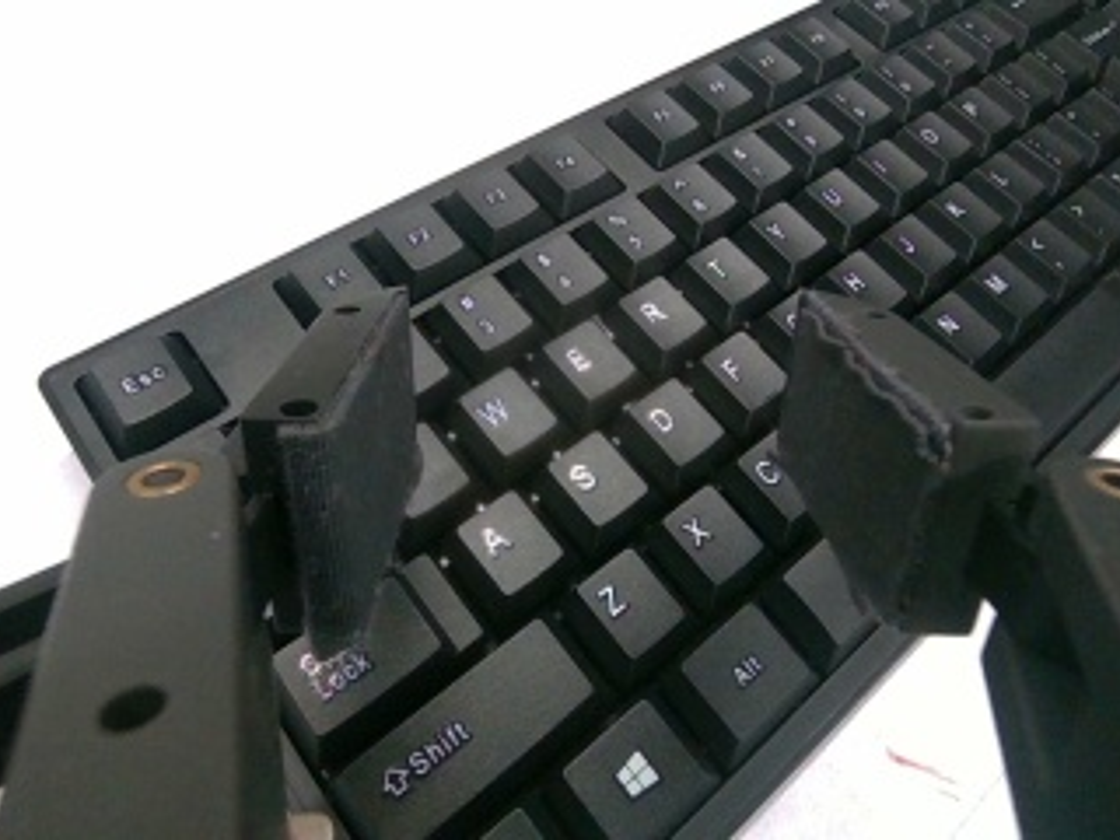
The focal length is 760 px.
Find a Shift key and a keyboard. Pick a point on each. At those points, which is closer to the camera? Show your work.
Shift key: at (442, 768), depth ~ 10.6 cm
Keyboard: at (999, 166), depth ~ 18.2 cm
Comparison: 10.6 < 18.2
Closer to the camera: Shift key
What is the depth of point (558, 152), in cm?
16.4
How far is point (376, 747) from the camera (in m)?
0.11
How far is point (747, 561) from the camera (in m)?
0.13
